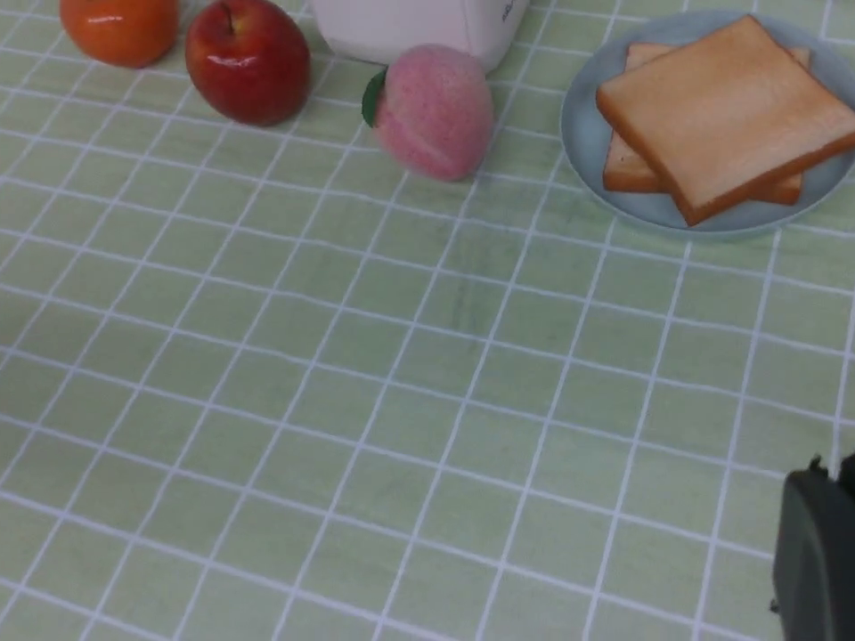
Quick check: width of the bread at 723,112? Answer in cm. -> 11.4 cm
